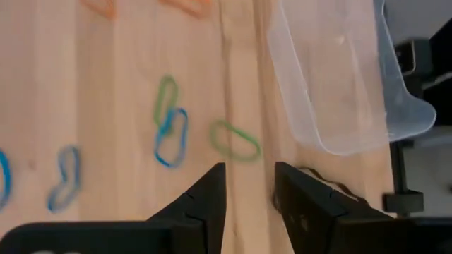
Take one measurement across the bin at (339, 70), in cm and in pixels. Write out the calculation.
Actual span ~ 17.0 cm
Edges: (279, 87), (394, 54)
Apparent span = sqrt((394 - 279)**2 + (87 - 54)**2) = 120 px
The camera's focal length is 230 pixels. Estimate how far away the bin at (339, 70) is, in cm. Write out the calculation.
Distance from the camera = focal length * actual span / apparent span = 230 * 17.0 / 120 = 32.6 cm
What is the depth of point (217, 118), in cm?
29.3
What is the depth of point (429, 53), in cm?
28.1
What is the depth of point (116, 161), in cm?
27.5
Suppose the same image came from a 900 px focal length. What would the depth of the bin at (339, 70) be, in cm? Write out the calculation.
Distance from the camera = focal length * actual span / apparent span = 900 * 17.0 / 120 = 127.5 cm
